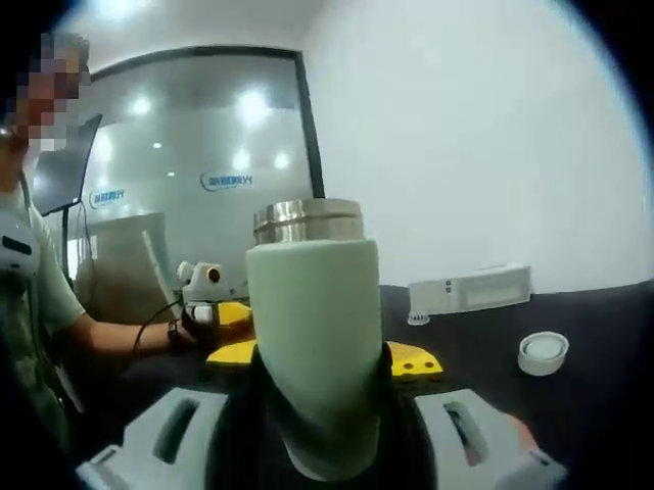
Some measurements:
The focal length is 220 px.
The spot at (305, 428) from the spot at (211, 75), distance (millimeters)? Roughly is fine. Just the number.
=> 1498
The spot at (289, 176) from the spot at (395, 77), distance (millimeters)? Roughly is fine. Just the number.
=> 670
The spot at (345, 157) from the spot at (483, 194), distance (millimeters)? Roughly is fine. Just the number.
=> 588
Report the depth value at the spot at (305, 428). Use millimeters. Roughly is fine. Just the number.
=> 73
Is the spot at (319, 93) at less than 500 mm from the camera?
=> No
